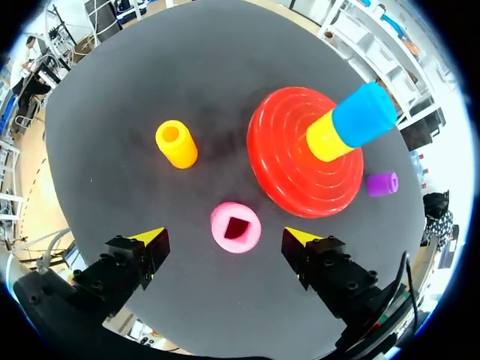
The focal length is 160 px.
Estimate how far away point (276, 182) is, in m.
0.147
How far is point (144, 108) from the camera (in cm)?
17.2
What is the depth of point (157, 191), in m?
0.156
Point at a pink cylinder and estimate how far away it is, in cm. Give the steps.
Pixel: (236, 226)
Edges: (211, 227), (260, 227)
Span in pixels = 260 - 211 = 49 px
Actual span ~ 3.4 cm
Depth = focal length * actual span / span in pixels = 160 * 3.4 / 49 = 11.1 cm
